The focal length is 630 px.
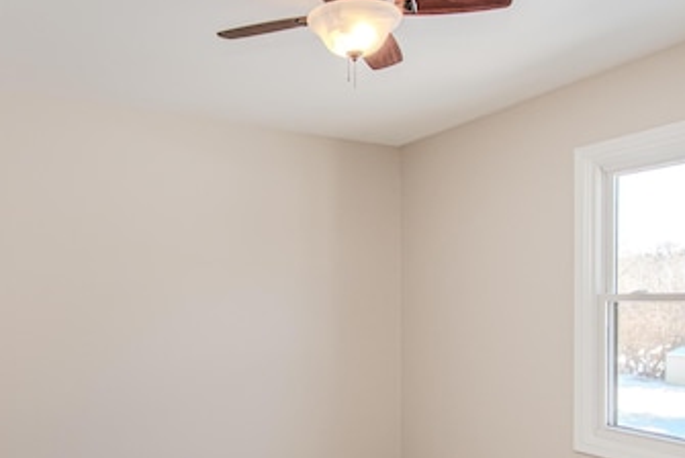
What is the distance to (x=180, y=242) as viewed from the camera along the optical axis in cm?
362

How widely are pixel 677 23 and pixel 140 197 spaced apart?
8.75ft

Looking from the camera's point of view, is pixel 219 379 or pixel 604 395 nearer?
pixel 604 395

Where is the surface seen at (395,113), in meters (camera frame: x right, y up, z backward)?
(0.29, 0.65, -3.76)

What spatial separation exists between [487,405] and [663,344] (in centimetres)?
106

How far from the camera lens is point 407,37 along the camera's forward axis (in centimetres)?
273

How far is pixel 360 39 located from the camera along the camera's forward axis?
1.98 m

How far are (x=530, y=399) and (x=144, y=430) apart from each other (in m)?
2.16

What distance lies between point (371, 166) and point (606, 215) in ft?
5.42

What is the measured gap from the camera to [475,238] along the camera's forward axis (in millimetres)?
3845

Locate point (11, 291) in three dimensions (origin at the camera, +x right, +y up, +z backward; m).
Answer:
(-1.71, -0.32, -3.09)

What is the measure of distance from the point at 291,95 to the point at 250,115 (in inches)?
17.1

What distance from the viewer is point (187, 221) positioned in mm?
3659

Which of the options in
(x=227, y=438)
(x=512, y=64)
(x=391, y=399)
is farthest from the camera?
(x=391, y=399)

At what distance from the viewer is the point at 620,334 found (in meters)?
3.14

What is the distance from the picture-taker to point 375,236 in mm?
4373

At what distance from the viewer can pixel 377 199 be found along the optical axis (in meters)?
4.41

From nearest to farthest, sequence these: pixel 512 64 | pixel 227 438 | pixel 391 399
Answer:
pixel 512 64
pixel 227 438
pixel 391 399

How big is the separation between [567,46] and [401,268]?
1976 mm

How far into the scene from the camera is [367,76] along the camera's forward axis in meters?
3.18

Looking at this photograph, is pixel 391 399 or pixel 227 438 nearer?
pixel 227 438

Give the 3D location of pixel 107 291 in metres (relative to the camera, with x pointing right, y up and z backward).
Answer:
(-1.31, -0.35, -3.36)
